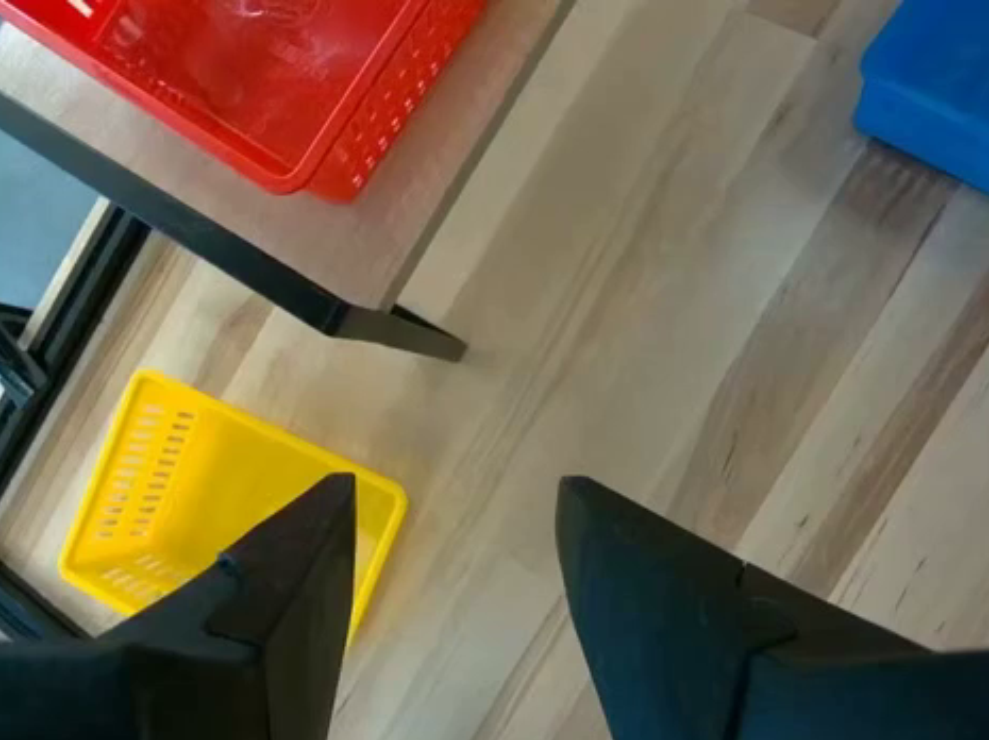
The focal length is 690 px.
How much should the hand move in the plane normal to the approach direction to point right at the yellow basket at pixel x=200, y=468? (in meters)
left by 0.129 meters, down by 0.121 meters
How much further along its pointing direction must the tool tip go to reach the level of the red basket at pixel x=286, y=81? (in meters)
0.161 meters
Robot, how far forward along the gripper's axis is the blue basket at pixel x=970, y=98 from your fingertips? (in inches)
7.8 inches
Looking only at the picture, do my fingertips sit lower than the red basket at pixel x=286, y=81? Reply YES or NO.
YES
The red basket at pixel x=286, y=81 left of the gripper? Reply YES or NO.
YES
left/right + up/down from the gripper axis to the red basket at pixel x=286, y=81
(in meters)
left by 0.052 meters, up by 0.074 meters
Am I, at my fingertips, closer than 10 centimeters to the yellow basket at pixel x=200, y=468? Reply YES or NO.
NO
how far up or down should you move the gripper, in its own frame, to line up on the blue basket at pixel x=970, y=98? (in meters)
up by 0.072 meters
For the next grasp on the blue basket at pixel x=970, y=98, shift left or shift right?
right
